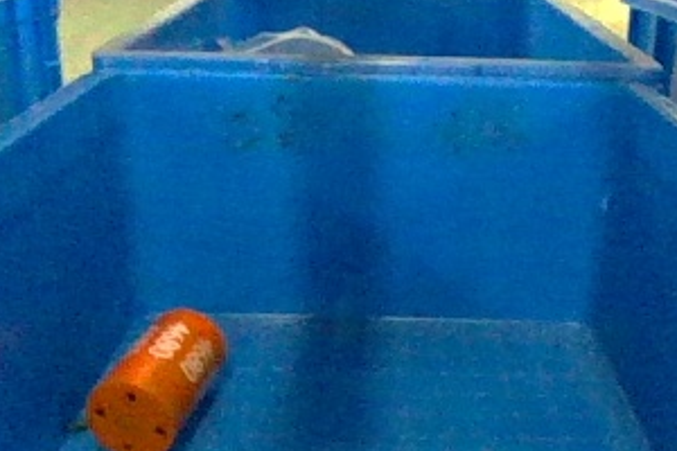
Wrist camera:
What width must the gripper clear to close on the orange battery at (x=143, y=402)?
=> About 0.042 meters.
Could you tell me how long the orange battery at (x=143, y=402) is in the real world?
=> Best guess, 0.084 meters.
